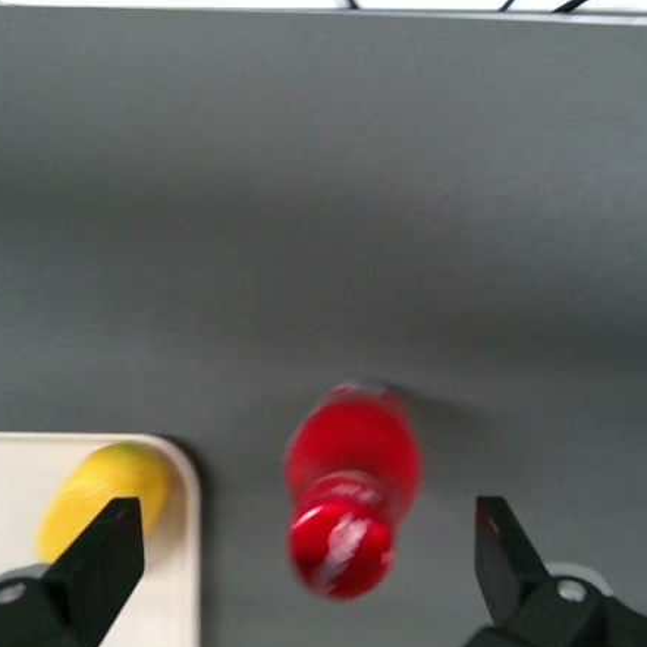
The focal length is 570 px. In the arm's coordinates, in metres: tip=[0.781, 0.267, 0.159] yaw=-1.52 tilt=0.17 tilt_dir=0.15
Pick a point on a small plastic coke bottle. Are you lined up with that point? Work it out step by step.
Small plastic coke bottle: pixel (352, 455)
Going straight down, the gripper lands at: (302, 507)
Offset right in the picture ≈ 0.013 m
Offset up in the picture ≈ 0.007 m
Picture right, in the arm's axes = (cos(yaw), sin(yaw)) = (cos(-1.52), sin(-1.52)) = (0.051, -0.999)
Picture up, in the arm's axes = (-sin(yaw), cos(yaw)) = (0.999, 0.051)
Move = offset right · picture right + offset up · picture up = 0.013 · (0.051, -0.999) + 0.007 · (0.999, 0.051) = (0.008, -0.013) m
Target = tip + move = (0.781, 0.267) + (0.008, -0.013) = (0.789, 0.254) m
Distance to move = √(0.008² + (-0.013)²) = 0.015 m
Lined up (within 0.02 m)? 0.015 < 0.02, so yes
